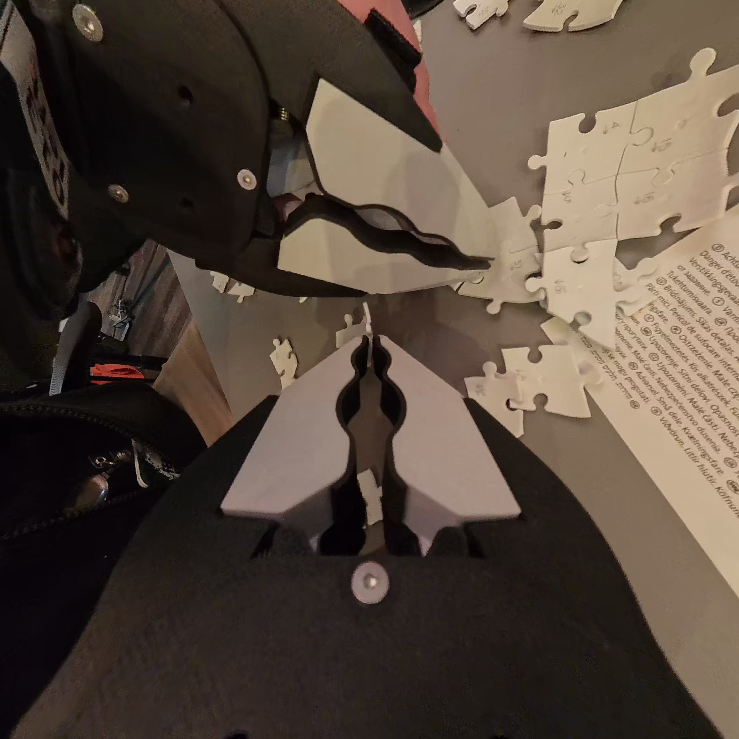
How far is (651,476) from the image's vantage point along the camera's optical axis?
0.104 metres

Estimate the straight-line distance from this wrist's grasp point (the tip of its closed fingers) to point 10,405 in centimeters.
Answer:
28.7

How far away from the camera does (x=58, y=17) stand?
7.1 cm

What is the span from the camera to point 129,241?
0.939ft

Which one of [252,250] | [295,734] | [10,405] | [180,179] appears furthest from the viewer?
[10,405]

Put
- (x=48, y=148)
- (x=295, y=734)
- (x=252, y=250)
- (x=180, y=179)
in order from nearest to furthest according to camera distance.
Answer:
(x=295, y=734), (x=48, y=148), (x=180, y=179), (x=252, y=250)

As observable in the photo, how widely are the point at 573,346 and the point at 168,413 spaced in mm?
344

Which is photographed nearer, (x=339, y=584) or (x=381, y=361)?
(x=339, y=584)

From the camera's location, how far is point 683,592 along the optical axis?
0.315 feet

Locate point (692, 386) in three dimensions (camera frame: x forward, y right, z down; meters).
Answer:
(0.100, 0.104, 0.005)

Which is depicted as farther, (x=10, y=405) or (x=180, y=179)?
(x=10, y=405)

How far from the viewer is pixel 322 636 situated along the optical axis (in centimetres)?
4.4

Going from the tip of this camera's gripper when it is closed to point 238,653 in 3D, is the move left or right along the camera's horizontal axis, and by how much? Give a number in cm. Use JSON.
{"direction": "left", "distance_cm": 1.8}

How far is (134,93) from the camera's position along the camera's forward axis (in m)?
0.082

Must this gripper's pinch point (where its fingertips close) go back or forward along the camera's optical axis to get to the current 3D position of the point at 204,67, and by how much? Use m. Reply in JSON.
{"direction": "back", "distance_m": 0.074}

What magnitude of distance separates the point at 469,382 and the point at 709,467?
0.079 metres

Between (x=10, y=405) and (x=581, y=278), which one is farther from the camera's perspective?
(x=10, y=405)

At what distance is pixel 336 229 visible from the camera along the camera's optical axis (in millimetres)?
116

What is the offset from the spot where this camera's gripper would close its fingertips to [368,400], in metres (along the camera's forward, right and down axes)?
(0.030, -0.001, 0.033)

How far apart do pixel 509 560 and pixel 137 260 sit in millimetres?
3883

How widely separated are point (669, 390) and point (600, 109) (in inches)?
4.51

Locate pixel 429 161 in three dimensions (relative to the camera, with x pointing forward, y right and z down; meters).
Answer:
(0.101, 0.020, -0.068)

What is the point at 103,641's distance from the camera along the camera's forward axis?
4.6 centimetres

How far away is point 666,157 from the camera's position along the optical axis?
0.108 m

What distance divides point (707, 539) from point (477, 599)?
9.9 centimetres

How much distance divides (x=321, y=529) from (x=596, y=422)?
0.105 meters

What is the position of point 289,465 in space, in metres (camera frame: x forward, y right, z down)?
(0.073, -0.019, 0.023)
